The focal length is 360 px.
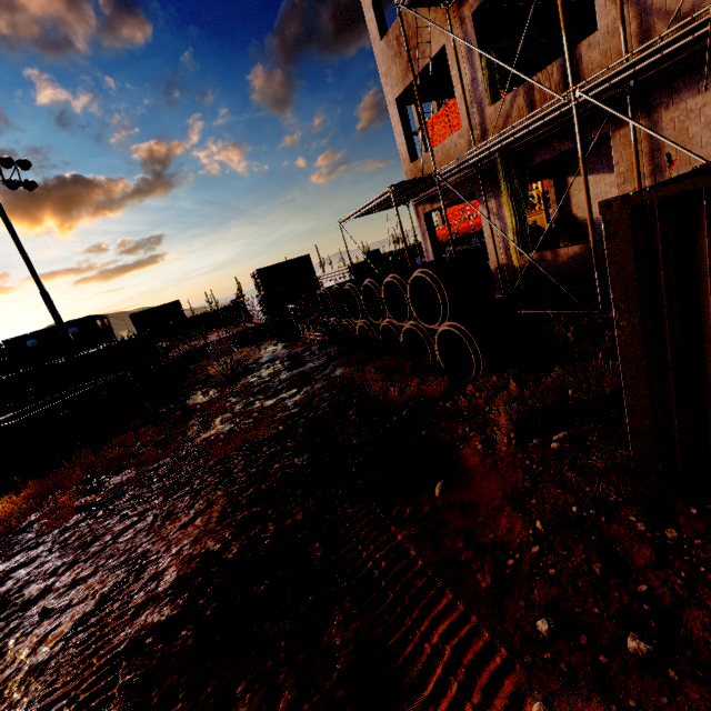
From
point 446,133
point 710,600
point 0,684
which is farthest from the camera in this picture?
point 446,133

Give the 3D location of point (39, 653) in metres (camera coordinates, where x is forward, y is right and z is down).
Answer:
(3.57, -3.17, 3.00)

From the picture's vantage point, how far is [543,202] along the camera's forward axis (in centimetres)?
2058

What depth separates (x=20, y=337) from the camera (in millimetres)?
27312

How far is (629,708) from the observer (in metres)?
1.98

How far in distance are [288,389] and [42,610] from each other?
262 inches

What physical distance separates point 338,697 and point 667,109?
9.77m

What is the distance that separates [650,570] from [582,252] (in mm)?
8117

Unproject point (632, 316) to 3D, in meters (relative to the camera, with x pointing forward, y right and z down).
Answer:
(2.96, 2.31, -0.33)

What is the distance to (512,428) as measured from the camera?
482cm

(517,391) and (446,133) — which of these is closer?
(517,391)

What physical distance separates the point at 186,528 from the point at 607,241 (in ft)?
19.5

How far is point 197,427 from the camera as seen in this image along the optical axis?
31.8ft

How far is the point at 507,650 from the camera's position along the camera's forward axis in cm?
244

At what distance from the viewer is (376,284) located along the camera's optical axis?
352 inches

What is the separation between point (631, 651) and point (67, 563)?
6.60 m

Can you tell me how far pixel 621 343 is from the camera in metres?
3.11

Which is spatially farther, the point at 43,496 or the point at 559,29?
the point at 559,29

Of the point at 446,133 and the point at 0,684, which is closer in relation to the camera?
the point at 0,684

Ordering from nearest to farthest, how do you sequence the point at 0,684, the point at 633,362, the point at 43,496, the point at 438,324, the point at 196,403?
the point at 633,362, the point at 0,684, the point at 438,324, the point at 43,496, the point at 196,403

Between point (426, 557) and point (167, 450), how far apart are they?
718 centimetres

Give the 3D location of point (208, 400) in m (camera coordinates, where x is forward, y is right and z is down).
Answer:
(11.78, -4.88, 1.49)
